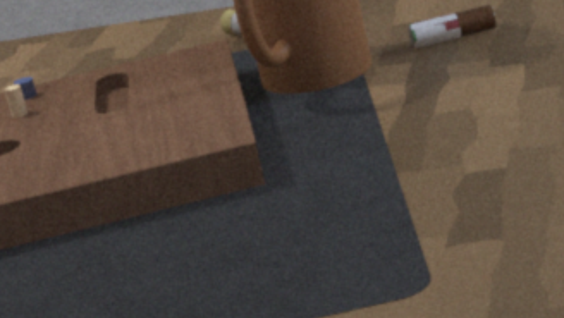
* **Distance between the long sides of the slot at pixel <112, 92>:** 1.9 centimetres
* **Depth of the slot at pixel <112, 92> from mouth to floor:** 1.0 centimetres
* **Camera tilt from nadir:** 69°
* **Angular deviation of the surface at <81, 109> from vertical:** 90°
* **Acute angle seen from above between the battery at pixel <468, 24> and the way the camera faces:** 86°
